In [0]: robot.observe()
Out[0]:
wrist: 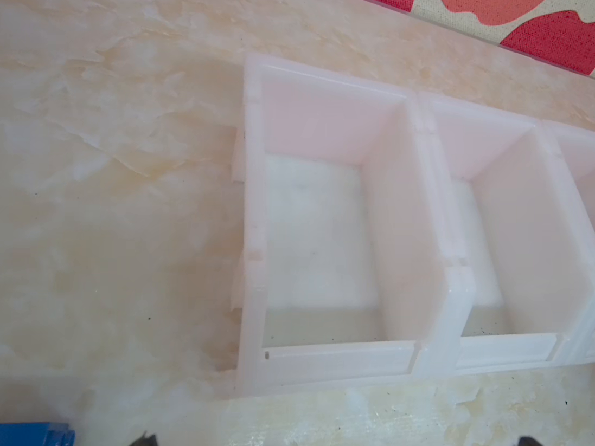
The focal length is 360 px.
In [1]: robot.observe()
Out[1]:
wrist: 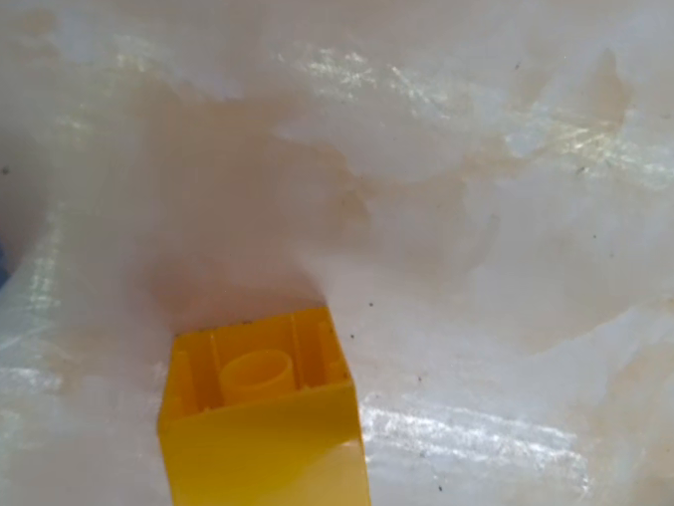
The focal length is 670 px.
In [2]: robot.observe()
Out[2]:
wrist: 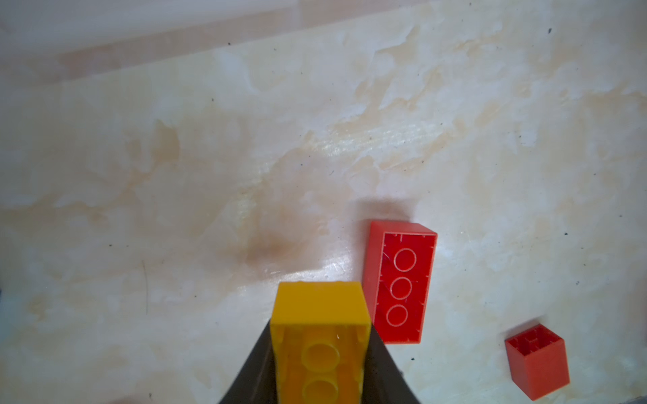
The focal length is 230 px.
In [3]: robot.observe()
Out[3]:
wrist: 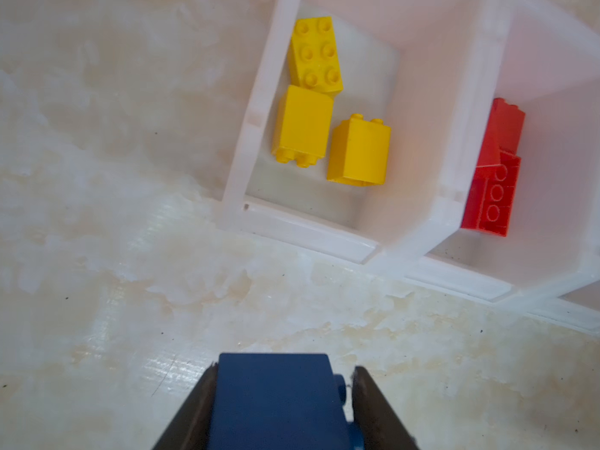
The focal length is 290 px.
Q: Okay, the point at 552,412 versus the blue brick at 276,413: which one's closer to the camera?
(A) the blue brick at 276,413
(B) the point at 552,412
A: A
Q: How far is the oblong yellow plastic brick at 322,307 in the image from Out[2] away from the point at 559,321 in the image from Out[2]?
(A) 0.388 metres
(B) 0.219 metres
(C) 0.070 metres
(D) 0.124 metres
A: B
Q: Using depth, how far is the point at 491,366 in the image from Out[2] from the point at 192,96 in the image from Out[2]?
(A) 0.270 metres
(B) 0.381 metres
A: A
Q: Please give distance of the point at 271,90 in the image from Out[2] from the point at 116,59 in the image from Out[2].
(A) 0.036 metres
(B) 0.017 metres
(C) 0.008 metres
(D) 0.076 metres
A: D
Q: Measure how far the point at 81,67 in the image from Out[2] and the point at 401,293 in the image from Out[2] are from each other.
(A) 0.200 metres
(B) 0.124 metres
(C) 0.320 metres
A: A
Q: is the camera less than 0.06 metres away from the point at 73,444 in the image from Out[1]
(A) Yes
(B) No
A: B
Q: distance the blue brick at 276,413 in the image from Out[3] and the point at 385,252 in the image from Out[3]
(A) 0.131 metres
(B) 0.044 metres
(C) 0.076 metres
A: A
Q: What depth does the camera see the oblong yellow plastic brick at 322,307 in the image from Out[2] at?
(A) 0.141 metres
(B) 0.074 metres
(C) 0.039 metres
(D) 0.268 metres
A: B
